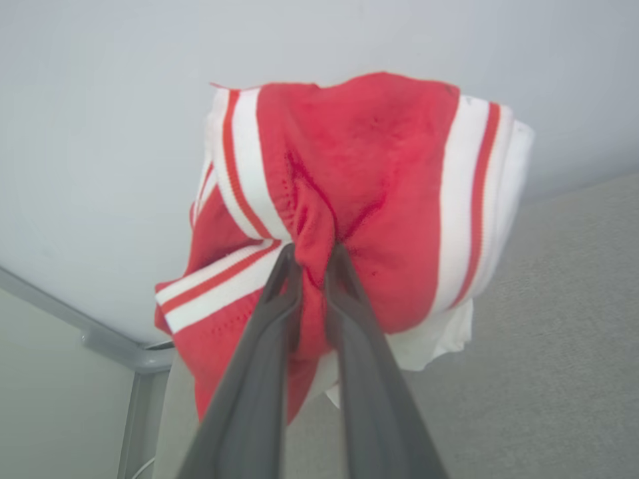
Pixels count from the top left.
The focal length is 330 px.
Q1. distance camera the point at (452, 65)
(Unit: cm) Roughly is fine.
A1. It's roughly 37 centimeters from the lens.

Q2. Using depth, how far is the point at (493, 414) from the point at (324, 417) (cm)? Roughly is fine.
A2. Straight line: 15 centimeters.

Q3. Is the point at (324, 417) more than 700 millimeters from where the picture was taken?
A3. no

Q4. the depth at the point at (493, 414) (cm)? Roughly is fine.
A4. 27 centimeters or so.

